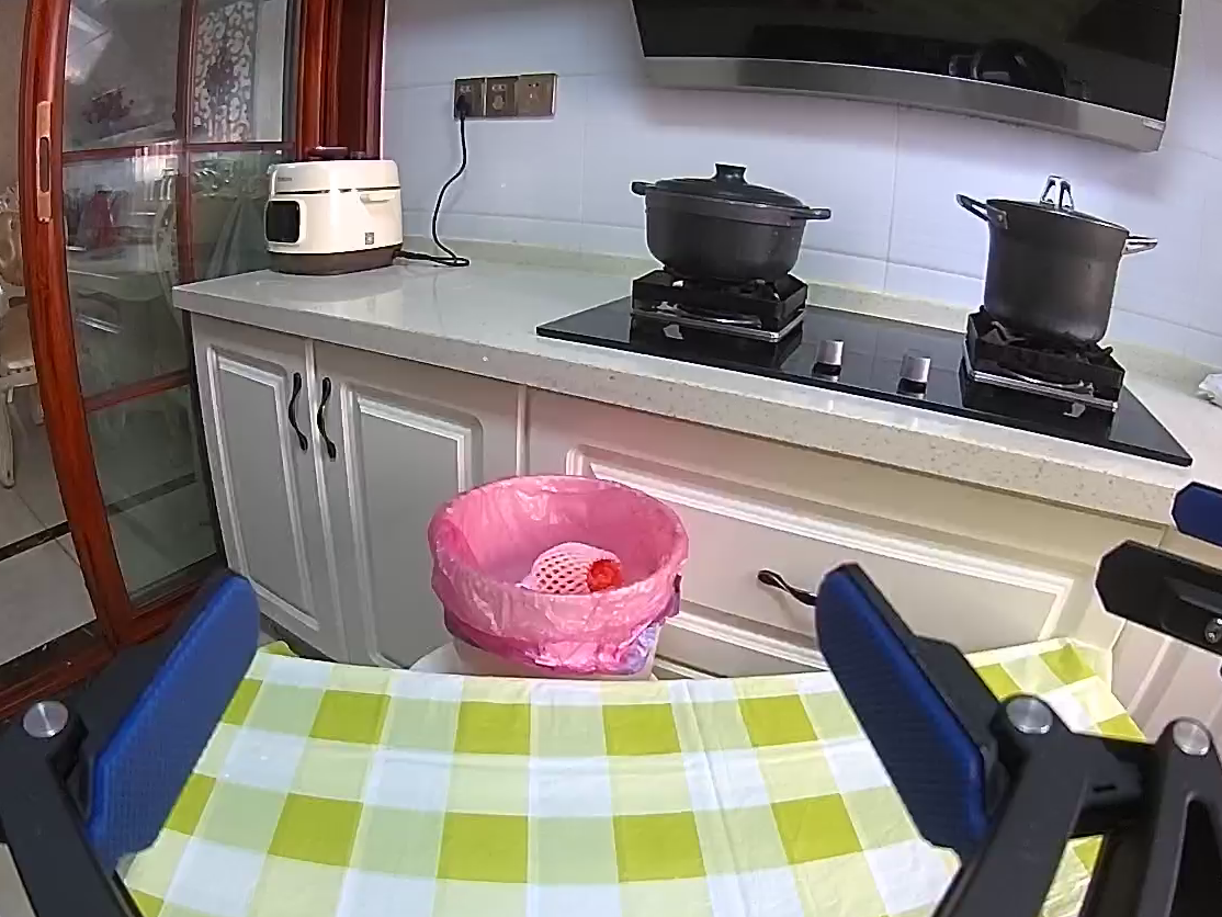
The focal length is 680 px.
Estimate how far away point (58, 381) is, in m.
1.050
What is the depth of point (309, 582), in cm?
117.9
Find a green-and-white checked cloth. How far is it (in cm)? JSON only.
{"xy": [598, 883], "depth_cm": 33.8}
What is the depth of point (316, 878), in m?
0.326
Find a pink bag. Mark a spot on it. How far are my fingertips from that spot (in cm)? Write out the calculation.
Where the fingertips would meet: pixel (537, 562), depth ≈ 13.1 cm
Pink bag: pixel (488, 536), depth ≈ 71.8 cm
Ahead = object depth - fingertip depth = 71.8 - 13.1 = 58.7 cm
Right of the fingertips ≈ -5.4 cm
Down from the fingertips ≈ 12.8 cm
Straight-line distance = √(ahead² + right² + down²) = √(58.7² + (-5.4)² + 12.8²) = 60.3 cm
